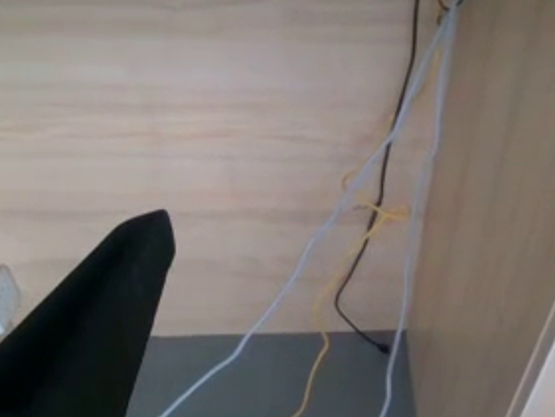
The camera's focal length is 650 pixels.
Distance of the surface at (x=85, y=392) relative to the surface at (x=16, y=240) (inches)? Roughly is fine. 43 inches
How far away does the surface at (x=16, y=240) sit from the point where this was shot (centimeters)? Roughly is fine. 112 centimeters
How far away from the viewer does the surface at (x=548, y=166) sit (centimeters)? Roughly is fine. 49 centimeters
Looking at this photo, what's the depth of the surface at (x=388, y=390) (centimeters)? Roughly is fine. 113 centimeters
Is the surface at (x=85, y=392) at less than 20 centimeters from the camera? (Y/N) Y
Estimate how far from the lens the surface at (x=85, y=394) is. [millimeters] 97 millimeters
